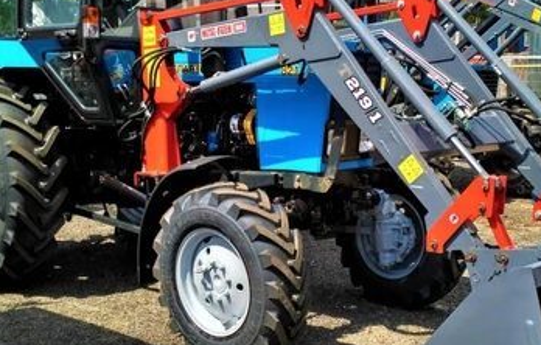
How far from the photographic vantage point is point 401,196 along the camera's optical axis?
5.31 metres

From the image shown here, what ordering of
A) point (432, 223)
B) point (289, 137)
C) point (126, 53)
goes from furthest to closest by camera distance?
point (126, 53), point (289, 137), point (432, 223)

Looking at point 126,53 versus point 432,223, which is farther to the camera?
point 126,53

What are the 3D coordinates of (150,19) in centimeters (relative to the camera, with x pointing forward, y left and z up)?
(522, 78, 99)

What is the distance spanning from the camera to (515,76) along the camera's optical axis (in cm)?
466

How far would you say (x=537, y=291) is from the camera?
3167 millimetres

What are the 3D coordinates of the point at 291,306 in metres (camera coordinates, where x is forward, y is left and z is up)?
(4.09, -0.11, -0.67)

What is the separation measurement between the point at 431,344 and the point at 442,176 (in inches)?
56.5

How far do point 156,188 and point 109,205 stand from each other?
4.87ft

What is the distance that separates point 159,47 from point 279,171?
118cm

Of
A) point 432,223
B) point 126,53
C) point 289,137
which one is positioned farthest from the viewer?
point 126,53

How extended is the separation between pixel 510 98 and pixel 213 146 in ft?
6.25

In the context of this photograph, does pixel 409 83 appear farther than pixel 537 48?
No

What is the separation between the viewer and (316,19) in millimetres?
4292

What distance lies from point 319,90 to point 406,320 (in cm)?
167

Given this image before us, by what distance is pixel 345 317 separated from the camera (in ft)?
17.4

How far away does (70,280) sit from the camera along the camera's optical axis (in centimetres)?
619

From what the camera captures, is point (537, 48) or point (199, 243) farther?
point (537, 48)

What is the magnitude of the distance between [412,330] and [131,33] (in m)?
2.71

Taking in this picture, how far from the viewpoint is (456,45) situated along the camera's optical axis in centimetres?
503

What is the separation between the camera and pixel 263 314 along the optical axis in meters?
4.12

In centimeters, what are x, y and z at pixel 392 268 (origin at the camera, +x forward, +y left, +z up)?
(543, -82, -64)

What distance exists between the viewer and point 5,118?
5498 millimetres
